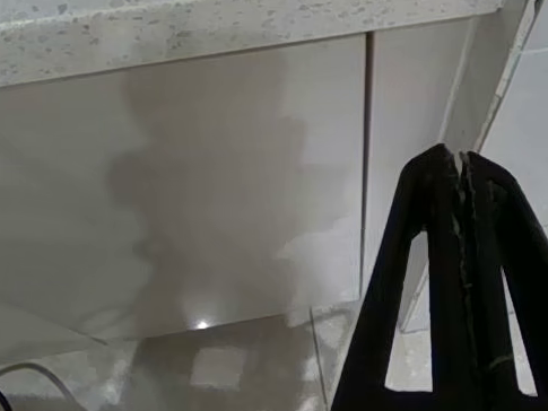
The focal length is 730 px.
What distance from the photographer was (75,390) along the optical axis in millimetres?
1010

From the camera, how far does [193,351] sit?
3.337 ft

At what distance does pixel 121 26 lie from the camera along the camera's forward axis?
0.305m

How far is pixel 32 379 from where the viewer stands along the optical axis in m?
1.024

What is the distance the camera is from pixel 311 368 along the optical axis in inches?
38.83

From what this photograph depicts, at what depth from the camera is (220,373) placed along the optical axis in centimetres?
99.6

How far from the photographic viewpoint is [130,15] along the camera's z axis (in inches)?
11.78
